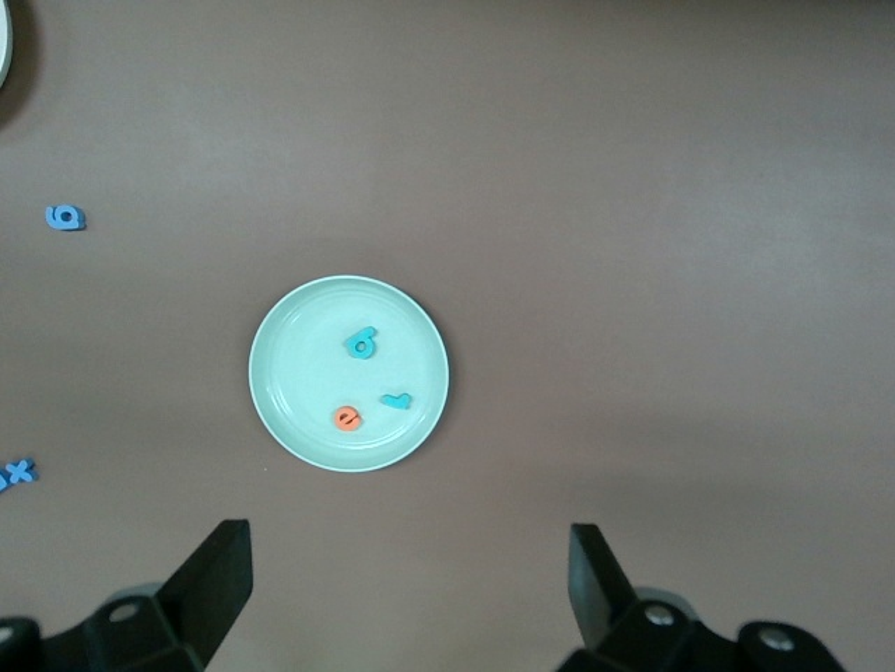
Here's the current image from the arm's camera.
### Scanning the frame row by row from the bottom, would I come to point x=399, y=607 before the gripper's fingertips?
yes

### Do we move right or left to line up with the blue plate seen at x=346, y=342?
left

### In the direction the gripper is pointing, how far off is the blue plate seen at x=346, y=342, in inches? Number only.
15.3

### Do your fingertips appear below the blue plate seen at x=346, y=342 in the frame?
yes

